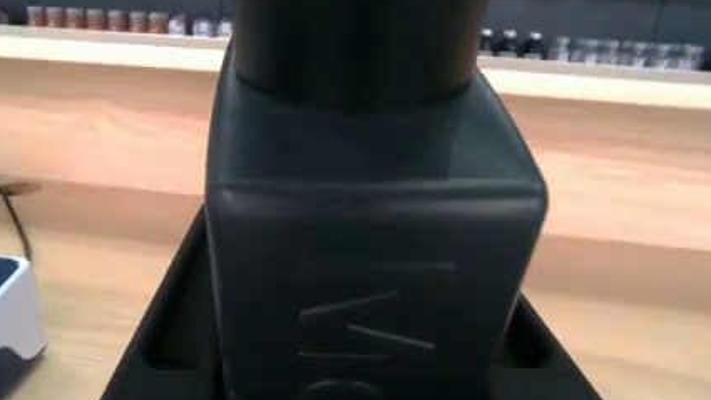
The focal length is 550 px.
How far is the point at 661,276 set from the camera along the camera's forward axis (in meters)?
0.542

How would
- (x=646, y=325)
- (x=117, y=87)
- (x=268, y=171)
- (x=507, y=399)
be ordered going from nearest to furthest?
(x=268, y=171)
(x=507, y=399)
(x=646, y=325)
(x=117, y=87)

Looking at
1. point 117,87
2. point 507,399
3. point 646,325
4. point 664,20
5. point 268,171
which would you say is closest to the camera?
point 268,171

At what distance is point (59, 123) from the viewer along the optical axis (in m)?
0.602

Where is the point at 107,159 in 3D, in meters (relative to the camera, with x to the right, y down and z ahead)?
(-0.292, -0.047, 0.615)

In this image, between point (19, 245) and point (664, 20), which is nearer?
point (19, 245)

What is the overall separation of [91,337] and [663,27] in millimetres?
1993

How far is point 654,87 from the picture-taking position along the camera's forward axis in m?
0.460

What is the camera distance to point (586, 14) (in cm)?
186.9

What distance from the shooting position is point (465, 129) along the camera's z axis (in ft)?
0.215

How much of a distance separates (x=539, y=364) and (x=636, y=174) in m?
0.546

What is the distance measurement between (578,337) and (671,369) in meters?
0.061

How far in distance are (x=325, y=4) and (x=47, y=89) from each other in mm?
642

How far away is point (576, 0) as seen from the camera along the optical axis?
1.860 metres

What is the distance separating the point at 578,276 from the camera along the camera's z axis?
1.728 ft

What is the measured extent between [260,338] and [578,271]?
1.699ft

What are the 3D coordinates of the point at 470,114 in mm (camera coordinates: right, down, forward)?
(13, -10, 68)

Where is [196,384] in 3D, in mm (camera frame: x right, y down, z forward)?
(-22, 26, 74)

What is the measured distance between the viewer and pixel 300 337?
65 millimetres

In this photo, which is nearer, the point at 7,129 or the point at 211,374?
the point at 211,374

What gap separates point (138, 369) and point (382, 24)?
0.056m

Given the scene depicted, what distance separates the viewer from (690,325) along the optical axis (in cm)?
47.0

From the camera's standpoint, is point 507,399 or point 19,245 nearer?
point 507,399
